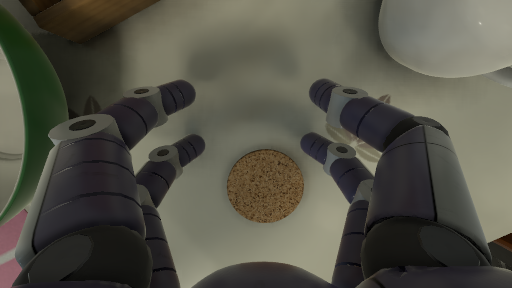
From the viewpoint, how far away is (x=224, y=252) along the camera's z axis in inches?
10.53

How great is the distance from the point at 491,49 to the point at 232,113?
0.734 feet

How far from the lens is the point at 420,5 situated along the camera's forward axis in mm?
148

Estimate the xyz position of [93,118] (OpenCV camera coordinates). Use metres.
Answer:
(-0.091, -0.014, 0.108)

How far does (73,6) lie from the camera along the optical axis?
17.4cm

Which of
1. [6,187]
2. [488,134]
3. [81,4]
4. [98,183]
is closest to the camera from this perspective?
[98,183]

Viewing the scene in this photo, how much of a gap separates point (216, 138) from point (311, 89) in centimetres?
12.7

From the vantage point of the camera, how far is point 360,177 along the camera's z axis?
0.153 meters

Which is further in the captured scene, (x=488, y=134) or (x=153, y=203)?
(x=488, y=134)

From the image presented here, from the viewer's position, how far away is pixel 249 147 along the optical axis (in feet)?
0.801

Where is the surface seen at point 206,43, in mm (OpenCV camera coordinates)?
(-58, -117, 223)

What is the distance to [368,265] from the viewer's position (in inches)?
2.25

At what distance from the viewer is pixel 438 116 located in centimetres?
24.3

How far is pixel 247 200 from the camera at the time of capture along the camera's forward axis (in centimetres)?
24.9

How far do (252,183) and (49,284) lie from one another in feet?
0.690

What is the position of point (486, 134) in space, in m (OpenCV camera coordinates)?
(0.299, -0.012, 0.249)

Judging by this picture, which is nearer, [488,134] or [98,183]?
[98,183]

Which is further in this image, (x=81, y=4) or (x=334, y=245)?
(x=334, y=245)

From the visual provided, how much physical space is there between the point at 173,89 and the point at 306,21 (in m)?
0.171

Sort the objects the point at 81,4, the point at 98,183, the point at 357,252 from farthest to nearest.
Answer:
the point at 81,4 → the point at 357,252 → the point at 98,183

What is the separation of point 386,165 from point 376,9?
22.9 centimetres

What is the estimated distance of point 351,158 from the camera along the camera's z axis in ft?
0.564
